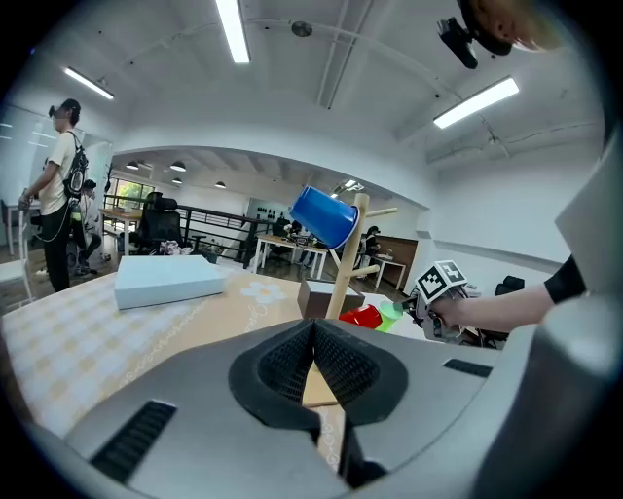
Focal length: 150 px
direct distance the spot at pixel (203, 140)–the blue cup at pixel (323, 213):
3.55 metres
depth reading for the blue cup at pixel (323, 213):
0.17 metres
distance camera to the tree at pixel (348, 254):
0.21 metres
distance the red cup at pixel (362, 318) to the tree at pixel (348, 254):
0.12 metres
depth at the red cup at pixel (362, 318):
0.24 metres
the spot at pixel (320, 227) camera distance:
0.18 metres
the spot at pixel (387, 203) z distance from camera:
4.79 metres
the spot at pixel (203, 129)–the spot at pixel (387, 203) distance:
5.64 metres
